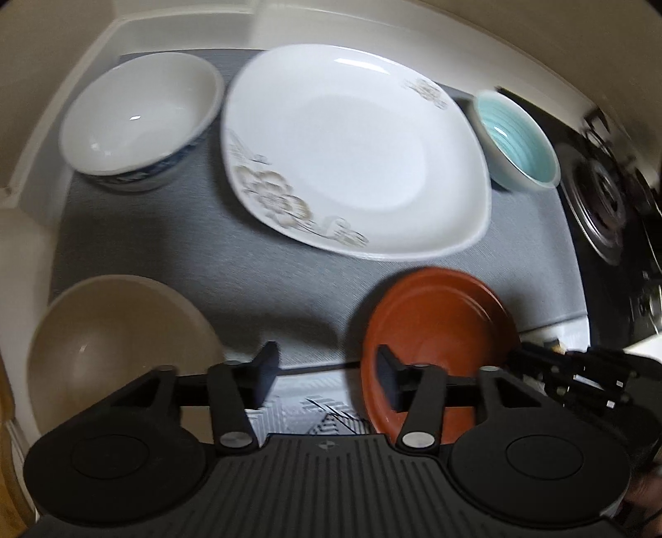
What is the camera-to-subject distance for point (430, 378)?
0.295ft

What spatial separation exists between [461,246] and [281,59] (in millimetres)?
208

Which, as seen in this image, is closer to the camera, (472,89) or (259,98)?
(259,98)

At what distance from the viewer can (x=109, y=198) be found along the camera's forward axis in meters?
0.18

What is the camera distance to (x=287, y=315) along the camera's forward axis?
195 millimetres

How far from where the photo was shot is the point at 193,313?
0.458ft

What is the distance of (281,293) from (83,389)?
0.15 meters

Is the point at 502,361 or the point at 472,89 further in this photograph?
the point at 472,89

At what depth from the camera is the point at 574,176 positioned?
0.34m

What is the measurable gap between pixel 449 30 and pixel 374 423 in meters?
0.52

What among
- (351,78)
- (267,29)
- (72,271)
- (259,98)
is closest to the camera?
(72,271)

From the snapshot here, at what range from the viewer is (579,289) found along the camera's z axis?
0.910 ft

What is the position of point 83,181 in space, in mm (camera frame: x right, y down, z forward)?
(-190, -74, 177)

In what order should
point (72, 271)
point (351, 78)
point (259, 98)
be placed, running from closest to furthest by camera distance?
point (72, 271) → point (259, 98) → point (351, 78)

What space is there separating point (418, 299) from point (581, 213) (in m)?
0.32

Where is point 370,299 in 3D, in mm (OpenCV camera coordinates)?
(29, 16, 212)

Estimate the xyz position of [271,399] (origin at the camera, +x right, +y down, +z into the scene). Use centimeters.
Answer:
(-3.5, 7.5, 17.8)

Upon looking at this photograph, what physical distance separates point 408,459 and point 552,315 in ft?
0.97

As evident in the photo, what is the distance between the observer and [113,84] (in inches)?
6.00

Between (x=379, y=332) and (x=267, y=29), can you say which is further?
(x=267, y=29)

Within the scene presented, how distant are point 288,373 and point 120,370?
0.11 m

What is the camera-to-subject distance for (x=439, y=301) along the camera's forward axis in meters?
0.22

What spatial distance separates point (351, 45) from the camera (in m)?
0.30
